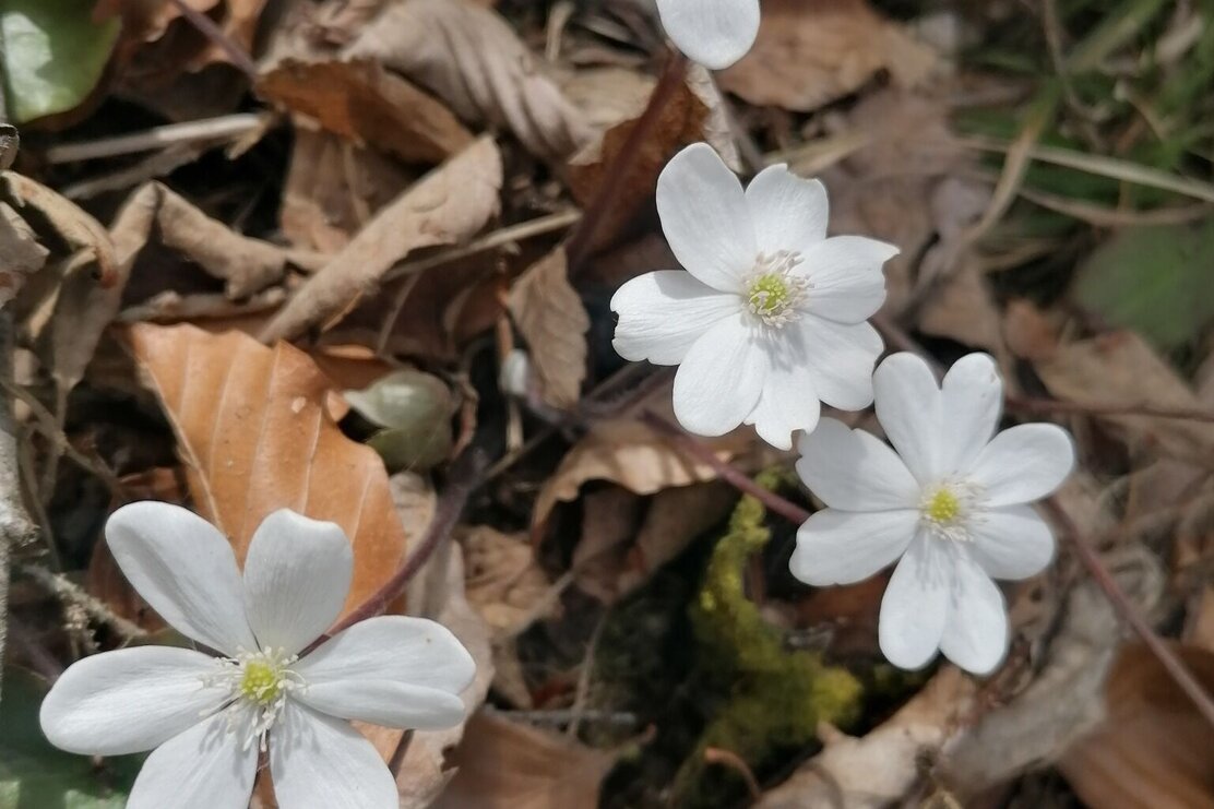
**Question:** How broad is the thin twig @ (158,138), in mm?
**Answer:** 2mm

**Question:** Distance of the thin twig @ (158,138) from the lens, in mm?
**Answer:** 143mm

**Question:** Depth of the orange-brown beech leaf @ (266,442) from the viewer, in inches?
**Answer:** 5.1in

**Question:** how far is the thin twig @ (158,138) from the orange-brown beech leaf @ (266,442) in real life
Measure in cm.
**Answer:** 3.4cm

